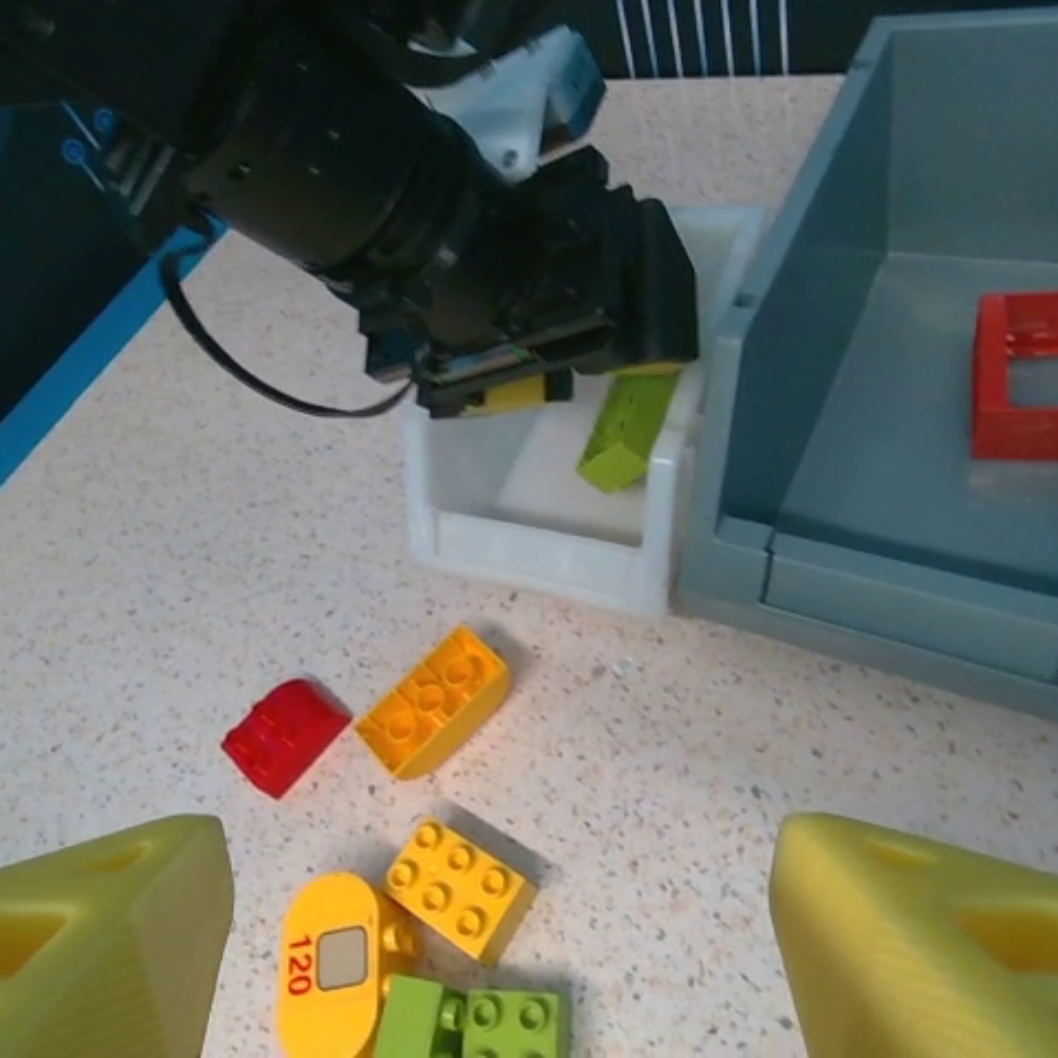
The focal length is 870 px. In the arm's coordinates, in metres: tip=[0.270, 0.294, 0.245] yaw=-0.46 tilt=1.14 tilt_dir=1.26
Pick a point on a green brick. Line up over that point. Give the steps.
Green brick: at (510, 1023)
Going straight down, the gripper lands: below the image
Gap right in the image ≈ -0.066 m
Gap up in the image ≈ 0.016 m
Image right, in the arm's axes = (cos(yaw), sin(yaw)) = (cos(-0.46), sin(-0.46)) = (0.896, -0.444)
Image up, in the arm's axes = (-sin(yaw), cos(yaw)) = (0.444, 0.896)
Move = gap right * image right + gap up * image up = -0.066 * (0.896, -0.444) + 0.016 * (0.444, 0.896) = (-0.052, 0.044) m
Target = tip + move = (0.270, 0.294) + (-0.052, 0.044) = (0.218, 0.338) m
Length of the move = sqrt((-0.052)^2 + 0.044^2) = 0.068 m
Lined up already (within 0.02 m)? 0.068 >= 0.02, so no
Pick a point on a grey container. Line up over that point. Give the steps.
Grey container: at (999, 153)
Going straight down, the gripper lands: below the image
Gap right in the image ≈ 0.176 m
Gap up in the image ≈ 0.326 m
Image right, in the arm's axes = (cos(yaw), sin(yaw)) = (cos(-0.46), sin(-0.46)) = (0.896, -0.444)
Image up, in the arm's axes = (-sin(yaw), cos(yaw)) = (0.444, 0.896)
Move = gap right * image right + gap up * image up = 0.176 * (0.896, -0.444) + 0.326 * (0.444, 0.896) = (0.302, 0.214) m
Target = tip + move = (0.270, 0.294) + (0.302, 0.214) = (0.572, 0.508) m
Length of the move = sqrt(0.302^2 + 0.214^2) = 0.370 m
Lined up already (within 0.02 m)? 0.370 >= 0.02, so no
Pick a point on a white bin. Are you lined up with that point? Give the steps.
White bin: at (490, 468)
Going straight down, the gripper lands: below the image
Gap right in the image ≈ -0.069 m
Gap up in the image ≈ 0.252 m
Image right, in the arm's axes = (cos(yaw), sin(yaw)) = (cos(-0.46), sin(-0.46)) = (0.896, -0.444)
Image up, in the arm's axes = (-sin(yaw), cos(yaw)) = (0.444, 0.896)
Move = gap right * image right + gap up * image up = -0.069 * (0.896, -0.444) + 0.252 * (0.444, 0.896) = (0.050, 0.256) m
Target = tip + move = (0.270, 0.294) + (0.050, 0.256) = (0.320, 0.550) m
Length of the move = sqrt(0.050^2 + 0.256^2) = 0.261 m
Lined up (within 0.02 m)? 0.261 >= 0.02, so no
